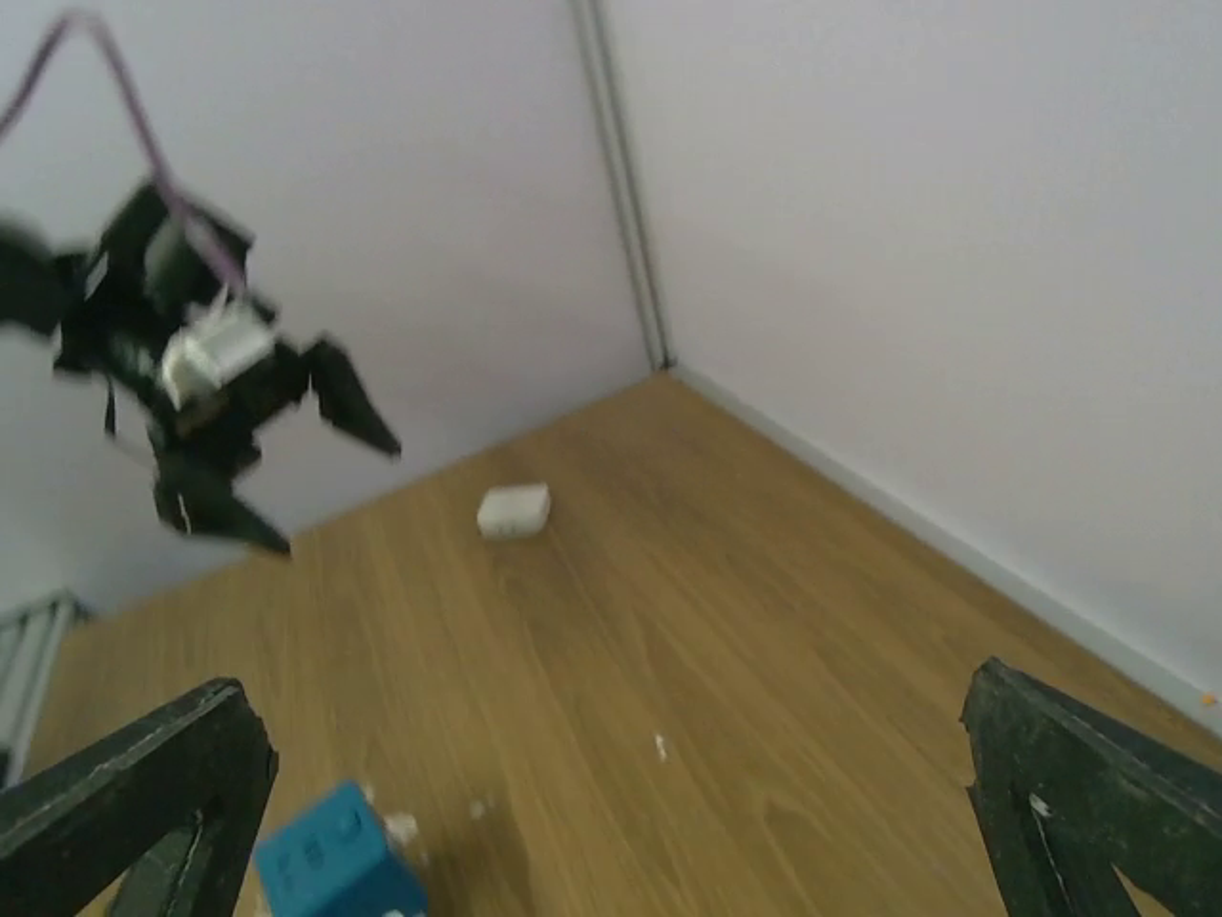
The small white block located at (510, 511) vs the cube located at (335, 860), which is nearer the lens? the cube
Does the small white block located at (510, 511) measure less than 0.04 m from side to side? nope
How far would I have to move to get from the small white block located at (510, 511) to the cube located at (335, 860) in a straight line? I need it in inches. 14.7 in
